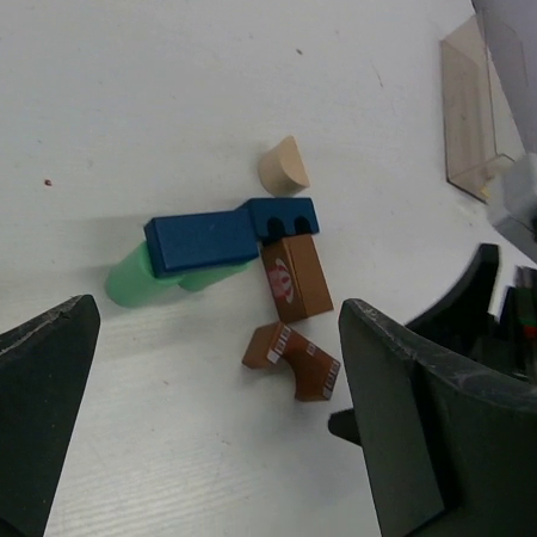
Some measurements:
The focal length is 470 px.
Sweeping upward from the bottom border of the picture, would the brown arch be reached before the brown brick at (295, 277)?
yes
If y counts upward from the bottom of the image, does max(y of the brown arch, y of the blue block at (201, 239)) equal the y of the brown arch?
no
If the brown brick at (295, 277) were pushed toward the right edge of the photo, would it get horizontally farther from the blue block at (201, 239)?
yes
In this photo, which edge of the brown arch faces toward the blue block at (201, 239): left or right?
left
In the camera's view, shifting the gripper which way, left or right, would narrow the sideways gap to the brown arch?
right
